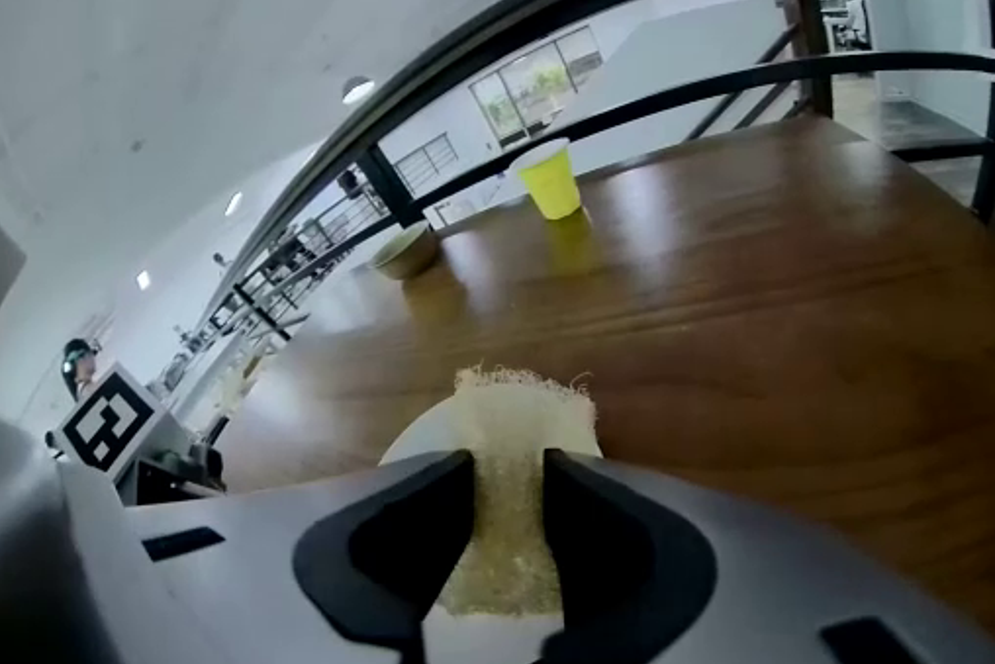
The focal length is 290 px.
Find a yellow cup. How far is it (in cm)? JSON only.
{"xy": [555, 179], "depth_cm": 31.2}
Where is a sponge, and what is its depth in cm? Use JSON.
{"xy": [514, 457], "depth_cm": 10.4}
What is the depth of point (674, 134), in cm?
157.9
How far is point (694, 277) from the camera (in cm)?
18.7
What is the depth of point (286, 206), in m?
0.76
